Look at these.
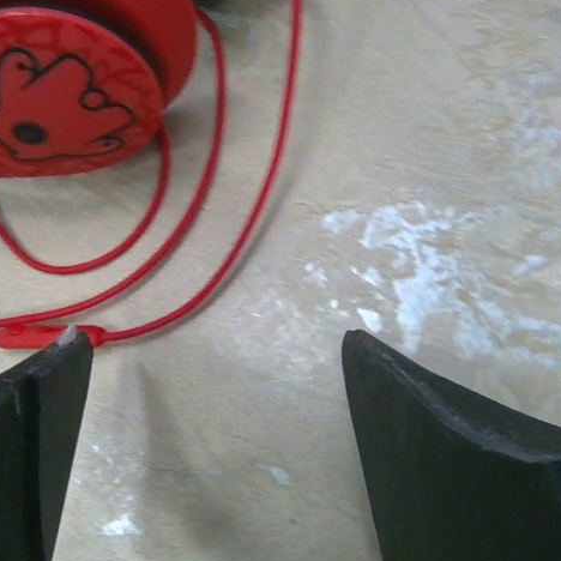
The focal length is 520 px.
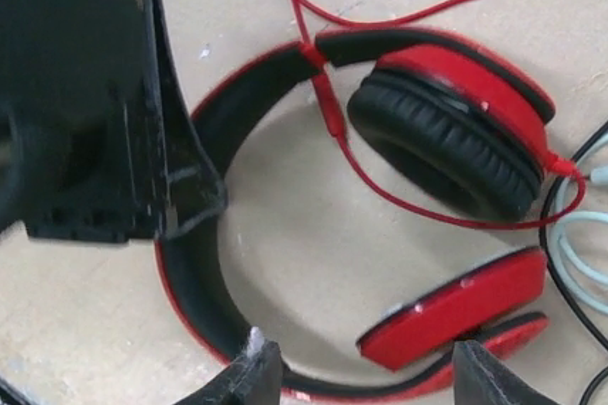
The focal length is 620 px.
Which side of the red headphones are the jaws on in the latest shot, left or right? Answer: Left.
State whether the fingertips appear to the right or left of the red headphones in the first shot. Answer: Right.
